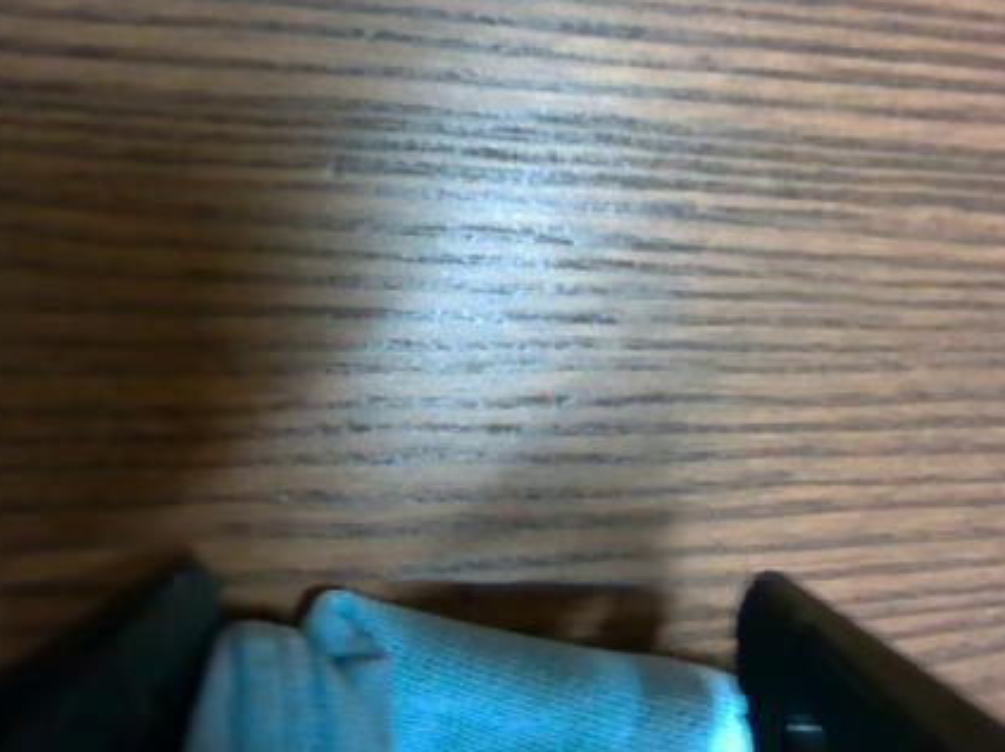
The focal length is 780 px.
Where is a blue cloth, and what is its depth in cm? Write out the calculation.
Pixel: (391, 679)
Opposite edges: (208, 671), (713, 671)
Apparent size = 713 - 208 = 505 px
Physical size ≈ 7.0 cm
Depth = focal length × physical size / apparent size = 780 × 7.0 / 505 = 10.8 cm
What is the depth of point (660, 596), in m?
0.114
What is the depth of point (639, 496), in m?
0.112
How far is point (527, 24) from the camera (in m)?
0.101
